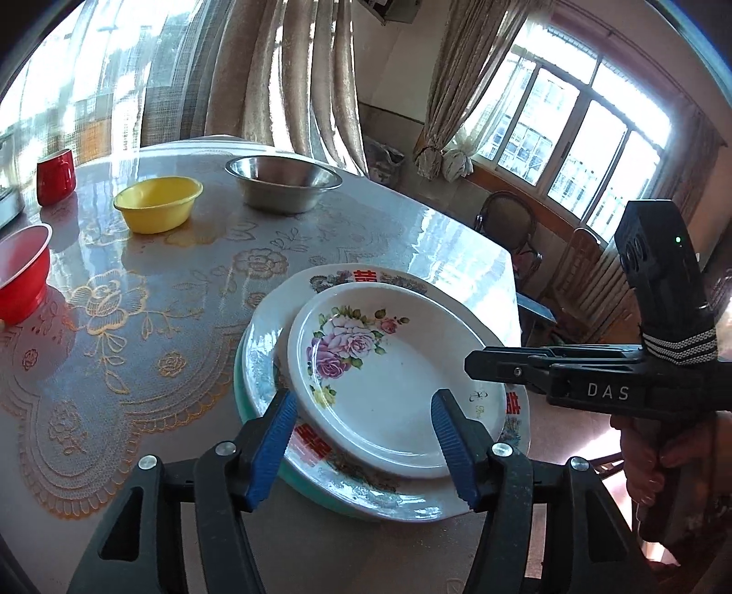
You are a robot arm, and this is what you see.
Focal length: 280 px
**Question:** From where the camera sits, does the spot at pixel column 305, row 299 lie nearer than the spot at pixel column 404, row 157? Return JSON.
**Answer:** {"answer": true}

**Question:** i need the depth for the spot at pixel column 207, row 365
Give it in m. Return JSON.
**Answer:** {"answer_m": 0.165}

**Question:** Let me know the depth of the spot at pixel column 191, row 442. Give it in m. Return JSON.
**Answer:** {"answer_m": 0.125}

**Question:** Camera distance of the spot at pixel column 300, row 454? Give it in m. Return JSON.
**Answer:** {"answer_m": 0.109}

